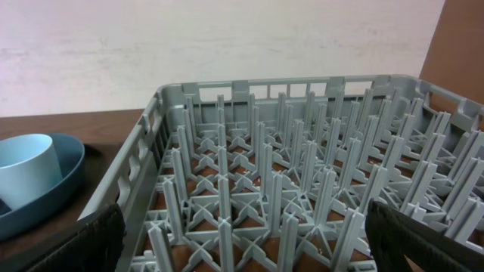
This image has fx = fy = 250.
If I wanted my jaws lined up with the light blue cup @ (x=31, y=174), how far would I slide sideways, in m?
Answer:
0.239 m to the left
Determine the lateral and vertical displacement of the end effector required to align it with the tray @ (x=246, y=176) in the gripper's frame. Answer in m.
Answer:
0.007 m to the right / 0.126 m down
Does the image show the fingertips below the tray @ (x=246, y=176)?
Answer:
yes
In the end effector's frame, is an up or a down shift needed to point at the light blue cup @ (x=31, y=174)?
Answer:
down
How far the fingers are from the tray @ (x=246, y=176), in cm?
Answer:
approximately 25.4 cm
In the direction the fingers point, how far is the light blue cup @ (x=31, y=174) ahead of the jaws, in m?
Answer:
approximately 0.160 m
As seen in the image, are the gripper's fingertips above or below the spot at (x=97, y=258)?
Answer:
above
